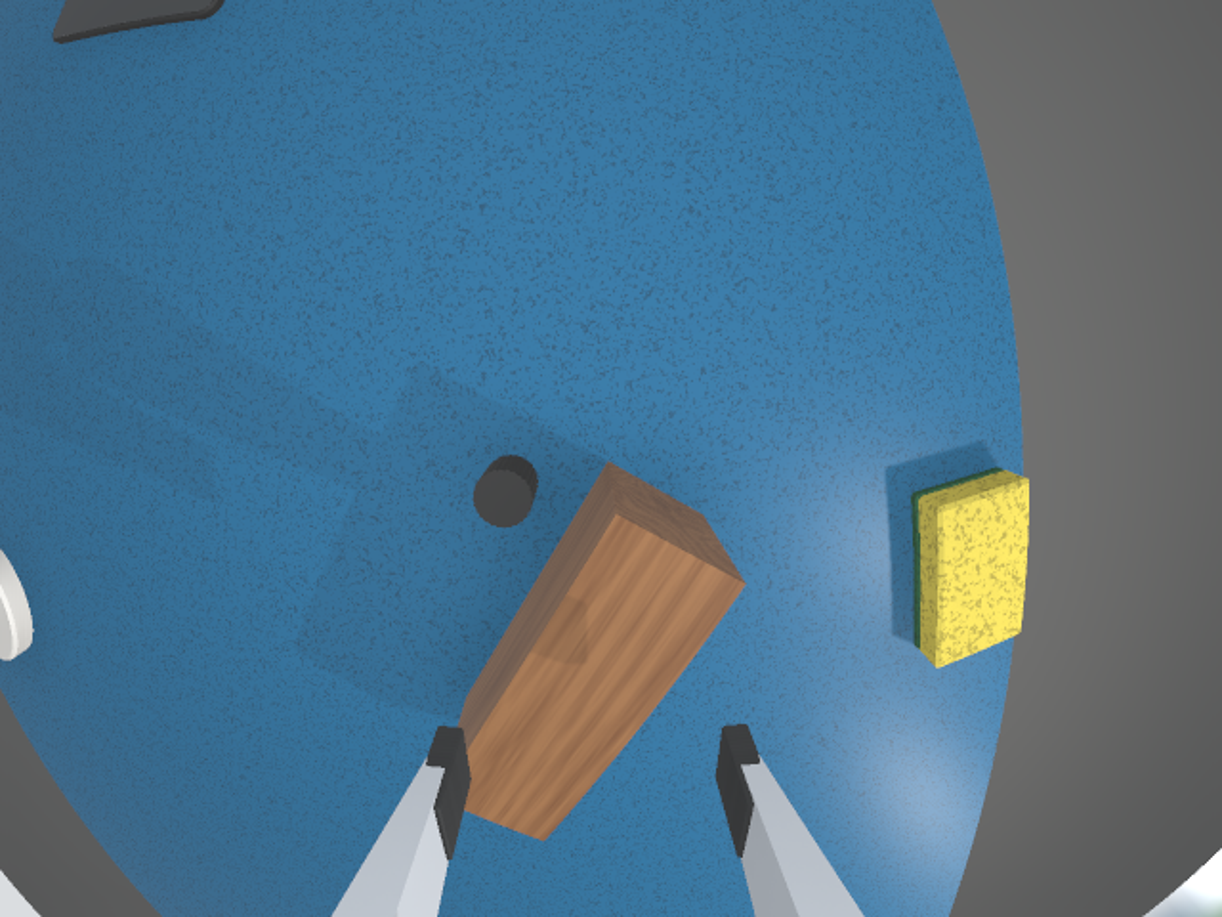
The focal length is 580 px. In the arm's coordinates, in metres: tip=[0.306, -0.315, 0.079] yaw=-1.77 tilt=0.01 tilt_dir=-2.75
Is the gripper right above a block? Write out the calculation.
Block: pixel (592, 650)
Going straight down, the gripper lands at: (591, 682)
Error right in the picture ≈ 0.001 m
Error up in the picture ≈ 0.012 m
Picture right, in the arm's axes = (cos(yaw), sin(yaw)) = (cos(-1.77), sin(-1.77)) = (-0.198, -0.980)
Picture up, in the arm's axes = (-sin(yaw), cos(yaw)) = (0.980, -0.198)
Move = error right × picture right + error up × picture up = 0.001 × (-0.198, -0.980) + 0.012 × (0.980, -0.198) = (0.012, -0.003) m
New position = tip + move = (0.306, -0.315) + (0.012, -0.003) = (0.318, -0.318) m
Distance to move = √(0.012² + (-0.003)²) = 0.012 m
Lined up (within 0.02 m)? 0.012 < 0.02, so yes
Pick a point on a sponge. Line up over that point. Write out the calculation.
Sponge: pixel (969, 562)
Going straight down, the gripper lands at: (591, 682)
Error right in the picture ≈ 0.169 m
Error up in the picture ≈ 0.016 m
Picture right, in the arm's axes = (cos(yaw), sin(yaw)) = (cos(-1.77), sin(-1.77)) = (-0.198, -0.980)
Picture up, in the arm's axes = (-sin(yaw), cos(yaw)) = (0.980, -0.198)
Move = error right × picture right + error up × picture up = 0.169 × (-0.198, -0.980) + 0.016 × (0.980, -0.198) = (-0.018, -0.169) m
New position = tip + move = (0.306, -0.315) + (-0.018, -0.169) = (0.288, -0.484) m
Distance to move = √((-0.018)² + (-0.169)²) = 0.170 m
Lined up to begin with (within 0.02 m)? 0.170 ≥ 0.02, so no
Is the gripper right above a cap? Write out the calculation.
Cap: pixel (506, 491)
Going straight down, the gripper lands at: (591, 682)
Error right in the picture ≈ -0.030 m
Error up in the picture ≈ 0.052 m
Picture right, in the arm's axes = (cos(yaw), sin(yaw)) = (cos(-1.77), sin(-1.77)) = (-0.198, -0.980)
Picture up, in the arm's axes = (-sin(yaw), cos(yaw)) = (0.980, -0.198)
Move = error right × picture right + error up × picture up = -0.030 × (-0.198, -0.980) + 0.052 × (0.980, -0.198) = (0.057, 0.019) m
New position = tip + move = (0.306, -0.315) + (0.057, 0.019) = (0.363, -0.296) m
Distance to move = √(0.057² + 0.019²) = 0.060 m
Lined up (within 0.02 m)? 0.060 ≥ 0.02, so no
